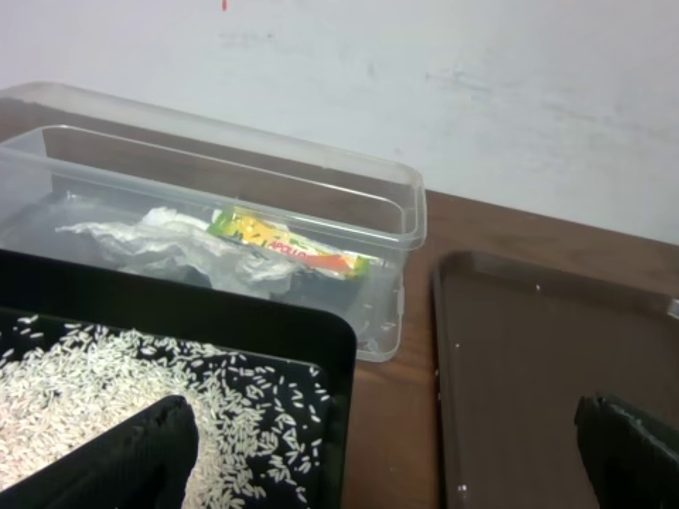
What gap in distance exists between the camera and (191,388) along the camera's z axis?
0.288 metres

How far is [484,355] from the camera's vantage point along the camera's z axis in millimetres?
355

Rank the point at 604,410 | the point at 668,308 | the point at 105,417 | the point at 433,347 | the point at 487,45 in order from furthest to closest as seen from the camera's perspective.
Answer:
1. the point at 487,45
2. the point at 668,308
3. the point at 433,347
4. the point at 105,417
5. the point at 604,410

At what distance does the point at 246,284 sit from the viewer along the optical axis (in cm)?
31.9

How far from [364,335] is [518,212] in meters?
0.370

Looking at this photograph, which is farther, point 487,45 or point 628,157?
point 628,157

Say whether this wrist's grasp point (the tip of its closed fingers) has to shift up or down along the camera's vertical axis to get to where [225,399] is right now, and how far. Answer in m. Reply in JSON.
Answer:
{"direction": "down", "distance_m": 0.054}

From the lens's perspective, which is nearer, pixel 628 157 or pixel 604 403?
pixel 604 403

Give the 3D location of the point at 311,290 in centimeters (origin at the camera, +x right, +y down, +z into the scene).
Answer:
(-1.8, 2.5, 31.8)

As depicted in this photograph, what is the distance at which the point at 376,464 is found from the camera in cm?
26.6

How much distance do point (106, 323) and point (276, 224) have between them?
0.137 meters

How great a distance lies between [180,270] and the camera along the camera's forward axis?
0.323m

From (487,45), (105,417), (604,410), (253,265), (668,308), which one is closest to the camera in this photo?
(604,410)

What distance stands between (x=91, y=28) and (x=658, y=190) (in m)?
0.735

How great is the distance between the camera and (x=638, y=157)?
0.555 meters

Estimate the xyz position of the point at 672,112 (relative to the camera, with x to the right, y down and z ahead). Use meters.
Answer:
(0.408, -0.175, 0.522)

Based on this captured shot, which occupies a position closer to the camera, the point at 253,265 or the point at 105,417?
the point at 105,417

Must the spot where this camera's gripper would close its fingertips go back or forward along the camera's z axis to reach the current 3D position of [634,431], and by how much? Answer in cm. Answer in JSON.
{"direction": "back", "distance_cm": 2.5}

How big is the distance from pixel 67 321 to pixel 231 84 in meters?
0.361

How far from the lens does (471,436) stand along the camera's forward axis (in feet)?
0.949

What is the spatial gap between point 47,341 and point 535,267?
1.375ft

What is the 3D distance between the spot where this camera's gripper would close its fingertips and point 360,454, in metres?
0.194

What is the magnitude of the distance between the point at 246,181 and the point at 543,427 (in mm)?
313

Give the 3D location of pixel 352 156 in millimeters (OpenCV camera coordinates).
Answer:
(12, -83, 389)

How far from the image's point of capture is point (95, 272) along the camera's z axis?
30.5 centimetres

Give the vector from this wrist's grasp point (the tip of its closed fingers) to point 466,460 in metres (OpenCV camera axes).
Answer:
(0.069, 0.092, 0.179)

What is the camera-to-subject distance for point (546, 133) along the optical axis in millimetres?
555
